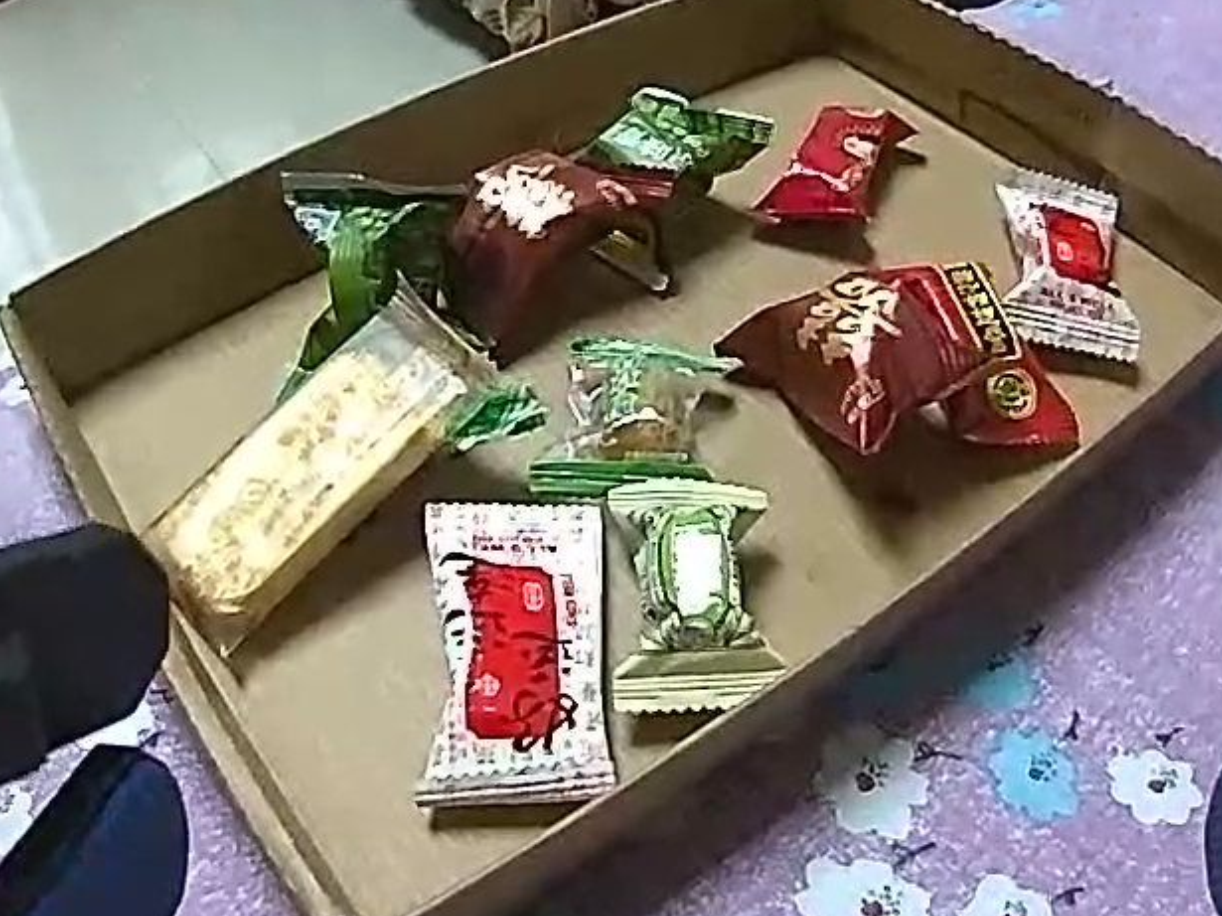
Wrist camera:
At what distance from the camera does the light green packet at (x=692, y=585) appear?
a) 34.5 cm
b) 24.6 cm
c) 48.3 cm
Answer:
b)
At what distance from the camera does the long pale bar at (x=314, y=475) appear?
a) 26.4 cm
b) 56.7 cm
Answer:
a)
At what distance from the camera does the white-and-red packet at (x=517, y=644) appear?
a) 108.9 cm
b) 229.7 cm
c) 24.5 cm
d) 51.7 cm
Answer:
c)
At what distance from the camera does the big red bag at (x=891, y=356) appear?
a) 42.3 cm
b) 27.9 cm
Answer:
b)
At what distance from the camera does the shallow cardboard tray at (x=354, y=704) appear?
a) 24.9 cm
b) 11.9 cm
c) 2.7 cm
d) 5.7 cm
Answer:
a)
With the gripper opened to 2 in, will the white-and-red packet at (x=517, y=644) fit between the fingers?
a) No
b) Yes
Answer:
b)
